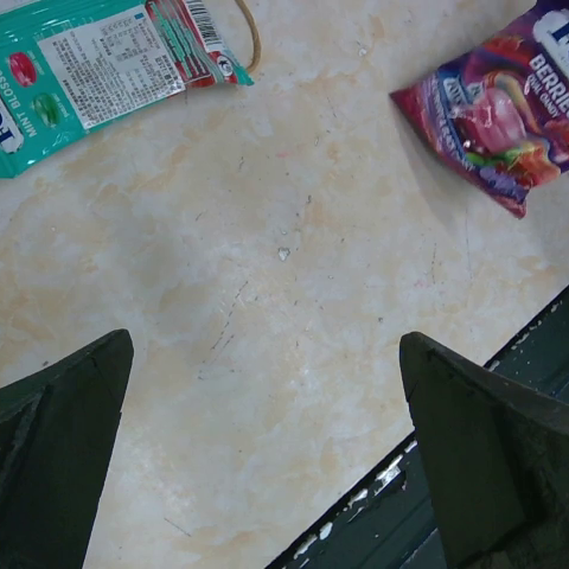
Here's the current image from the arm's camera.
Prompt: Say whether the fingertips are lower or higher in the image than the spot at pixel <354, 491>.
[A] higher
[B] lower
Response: A

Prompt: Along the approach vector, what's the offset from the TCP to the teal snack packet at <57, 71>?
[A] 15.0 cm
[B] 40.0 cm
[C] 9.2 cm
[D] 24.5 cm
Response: A

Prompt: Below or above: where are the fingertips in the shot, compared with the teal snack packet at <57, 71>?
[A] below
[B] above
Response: A

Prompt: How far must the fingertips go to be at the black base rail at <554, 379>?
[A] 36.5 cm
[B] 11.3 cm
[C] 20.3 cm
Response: A

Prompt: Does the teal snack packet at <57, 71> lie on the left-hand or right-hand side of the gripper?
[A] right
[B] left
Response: B

